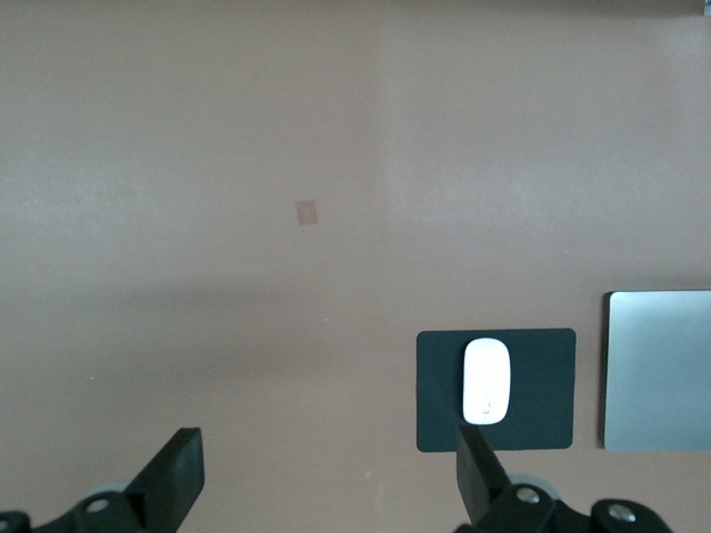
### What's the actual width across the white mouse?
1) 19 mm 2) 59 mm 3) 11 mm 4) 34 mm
2

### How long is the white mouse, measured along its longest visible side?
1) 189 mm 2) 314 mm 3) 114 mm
3

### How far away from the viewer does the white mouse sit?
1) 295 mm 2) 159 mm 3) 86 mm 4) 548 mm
4

